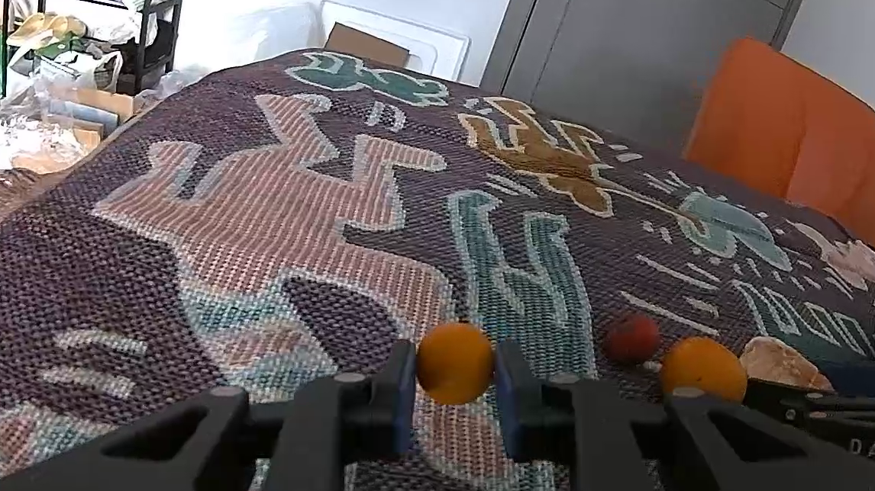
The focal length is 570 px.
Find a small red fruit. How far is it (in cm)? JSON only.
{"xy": [634, 337], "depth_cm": 22.7}
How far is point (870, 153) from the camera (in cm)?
77.2
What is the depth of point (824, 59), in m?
1.35
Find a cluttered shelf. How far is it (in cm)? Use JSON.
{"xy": [92, 15], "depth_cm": 136.3}
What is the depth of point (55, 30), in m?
1.29
